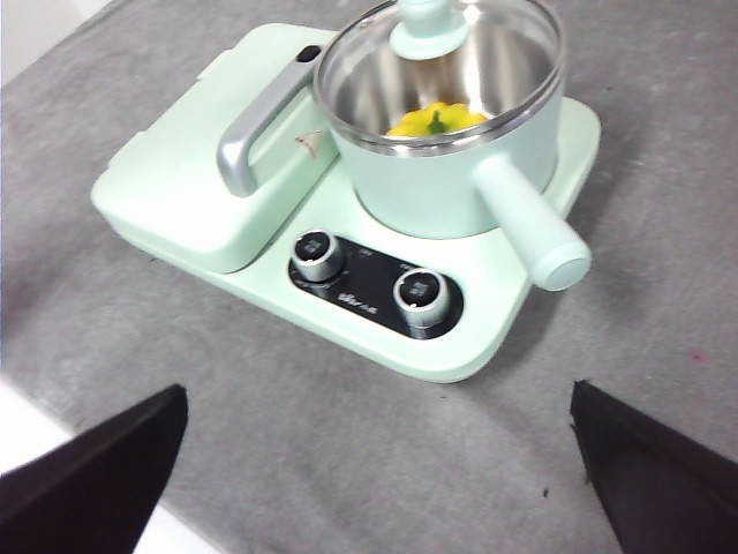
Pointing the fingers straight at the small steamer @ (445,172) calls for a shift of 3.9 cm right and 1.8 cm up.
Distance from the fingertips to the flat griddle cover @ (196,172): 33.8 cm.
Compared with the fingertips, the yellow-orange pumpkin @ (435,119) sits off to the side by 3.8 cm right.
The fingertips would draw even with the small steamer @ (445,172) after a forward move of 20.2 cm.
The image puts the yellow-orange pumpkin @ (435,119) at a depth of 34.8 cm.
The up/down move of the end effector in its own frame that lines it up with the yellow-orange pumpkin @ (435,119) is 4.3 cm up.
